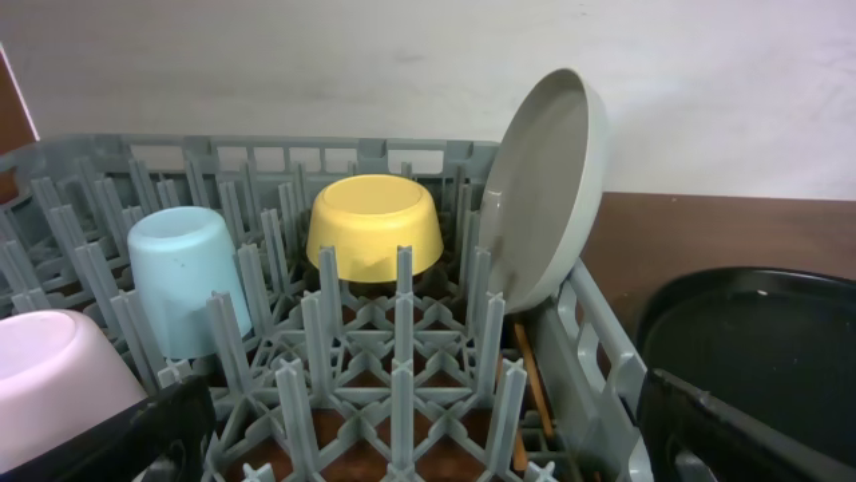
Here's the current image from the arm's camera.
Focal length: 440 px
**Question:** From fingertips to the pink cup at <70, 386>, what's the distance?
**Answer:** About 170mm

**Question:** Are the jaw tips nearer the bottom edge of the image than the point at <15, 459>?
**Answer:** No

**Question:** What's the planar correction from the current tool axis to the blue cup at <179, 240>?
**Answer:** Left: 149mm, down: 41mm

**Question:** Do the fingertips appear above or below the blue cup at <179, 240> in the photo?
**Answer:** Below

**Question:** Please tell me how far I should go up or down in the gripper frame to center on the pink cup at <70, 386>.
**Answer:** Down: 59mm

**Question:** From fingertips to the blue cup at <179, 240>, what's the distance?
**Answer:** About 224mm

